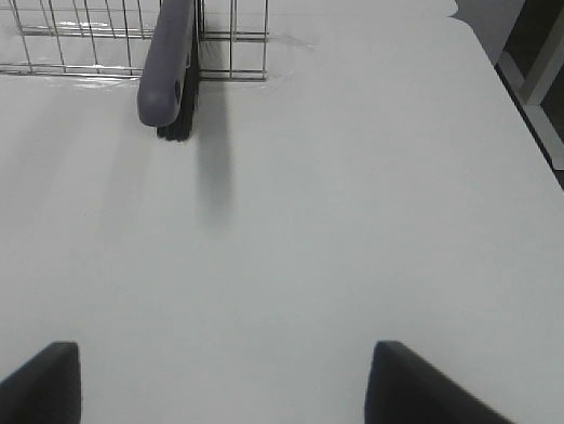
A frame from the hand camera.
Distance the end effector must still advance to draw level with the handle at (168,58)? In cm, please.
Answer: 30.7 cm or so.
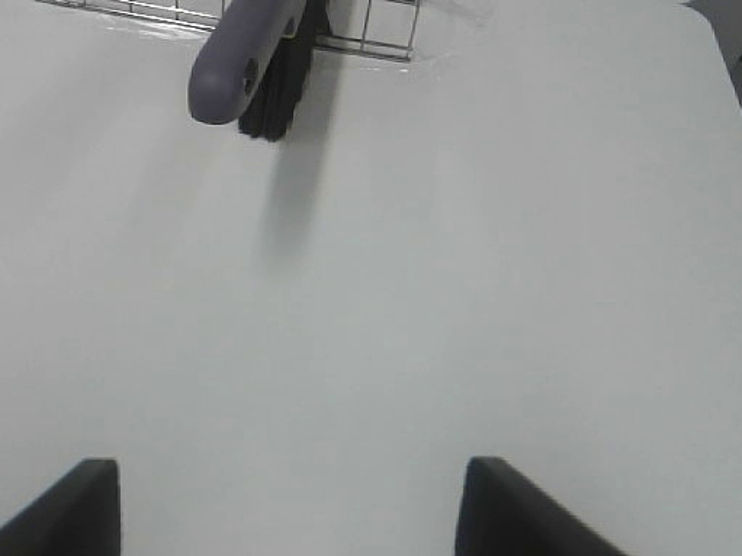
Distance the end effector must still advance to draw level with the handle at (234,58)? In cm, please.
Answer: 25.6 cm or so.
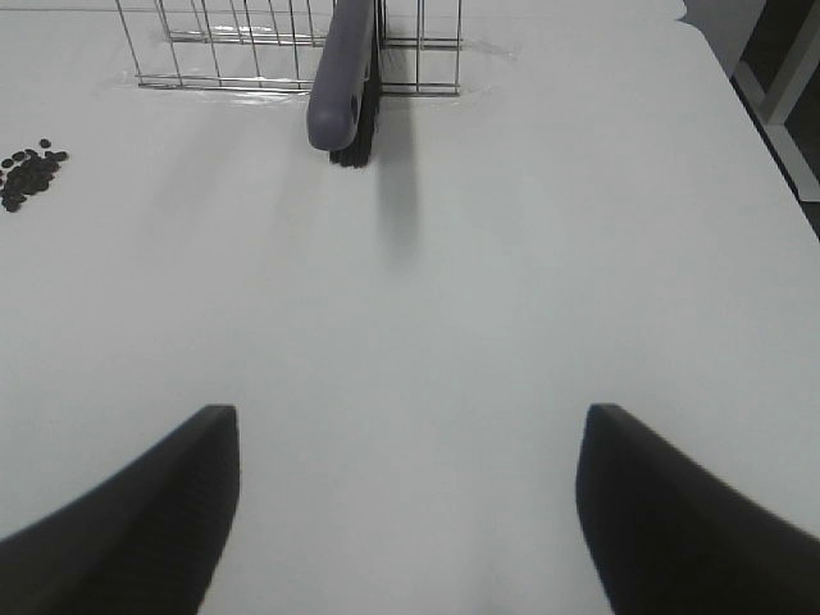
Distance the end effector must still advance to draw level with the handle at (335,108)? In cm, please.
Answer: 26.7 cm or so.
